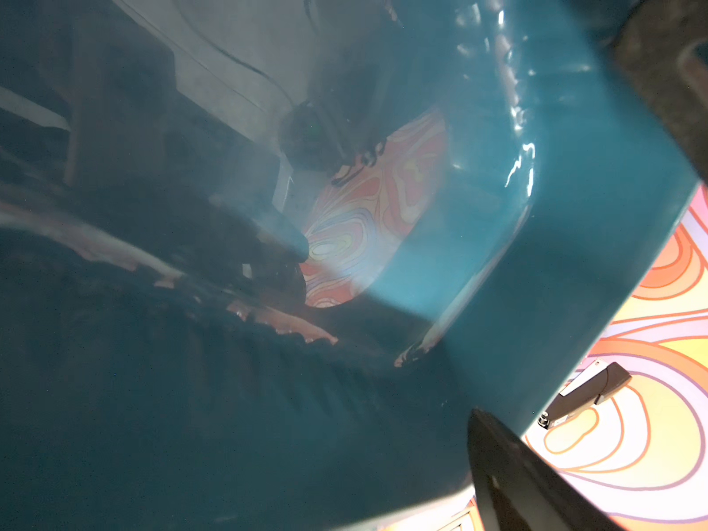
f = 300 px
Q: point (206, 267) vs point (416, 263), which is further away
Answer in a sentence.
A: From the camera's viewpoint, the farther of point (206, 267) and point (416, 263) is point (416, 263).
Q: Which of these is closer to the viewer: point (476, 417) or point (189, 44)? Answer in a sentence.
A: In the comparison between point (476, 417) and point (189, 44), the closer to the camera is point (189, 44).
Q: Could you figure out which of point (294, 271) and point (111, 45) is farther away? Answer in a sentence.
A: Of point (294, 271) and point (111, 45), the camera is farther from point (294, 271).
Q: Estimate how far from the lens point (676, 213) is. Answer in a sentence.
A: From the lens, point (676, 213) is about 4.6 in away.
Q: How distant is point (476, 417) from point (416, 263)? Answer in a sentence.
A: The estimated distance from point (476, 417) to point (416, 263) is 2.8 in.
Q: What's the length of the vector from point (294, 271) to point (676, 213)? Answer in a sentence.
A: The segment joining point (294, 271) and point (676, 213) has a length of 5.7 in.
